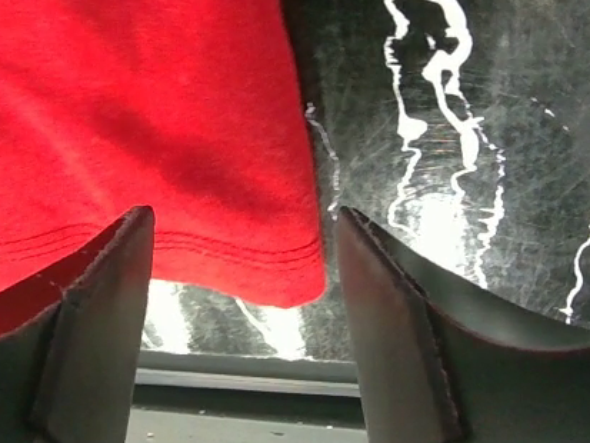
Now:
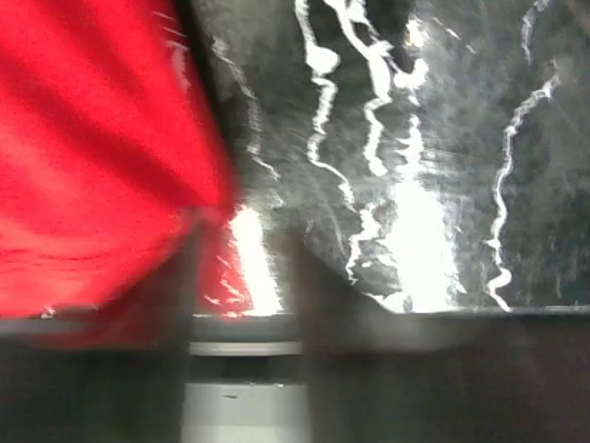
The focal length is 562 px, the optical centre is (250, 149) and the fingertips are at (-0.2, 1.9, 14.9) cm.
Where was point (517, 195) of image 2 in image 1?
out of view
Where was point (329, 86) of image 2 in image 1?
[415, 153]
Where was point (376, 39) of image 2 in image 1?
[469, 113]
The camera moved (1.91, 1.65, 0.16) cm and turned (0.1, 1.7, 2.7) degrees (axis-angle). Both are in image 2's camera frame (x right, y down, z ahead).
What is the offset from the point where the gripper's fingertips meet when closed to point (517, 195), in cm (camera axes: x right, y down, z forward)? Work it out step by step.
In image 1: out of view, so can't triangulate
Depth ≈ 16.1 cm
Right of the camera = (x - centre x) * depth / focal length = (517 - 250) * 16.1 / 562 = 7.6 cm
Down from the camera = (y - centre y) * depth / focal length = (195 - 149) * 16.1 / 562 = 1.3 cm
Offset = (right, down, depth) - fingertips = (7.6, 1.3, 16.1) - (-0.2, 1.9, 14.9) = (7.8, -0.6, 1.2) cm
Between the fingers? no
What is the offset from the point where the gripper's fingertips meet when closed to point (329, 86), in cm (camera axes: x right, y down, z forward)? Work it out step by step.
In image 1: (415, 153)
Lens distortion: small
Corrected for the turn = (415, 153) rotated by (-0.1, -1.7, -2.7) degrees = (397, 147)
Disparity in x = 397 - 329 = 68 px
Pixels from centre = 397 - 250 = 147 px
Depth = (focal length * move right - pixels from centre * move ahead) / disparity = (562 * 1.91 - 147 * 0.16) / 68 = (1073.42 - 23.52) / 68 = 1049.9 / 68 = 15.4 cm
Right of the camera = (x - centre x) * depth / focal length = (329 - 250) * 15.4 / 562 = 2.2 cm
Down from the camera = (y - centre y) * depth / focal length = (86 - 149) * 15.4 / 562 = -1.7 cm
Offset = (right, down, depth) - fingertips = (2.2, -1.7, 15.4) - (-0.2, 1.9, 14.9) = (2.4, -3.6, 0.5) cm
Between the fingers? no
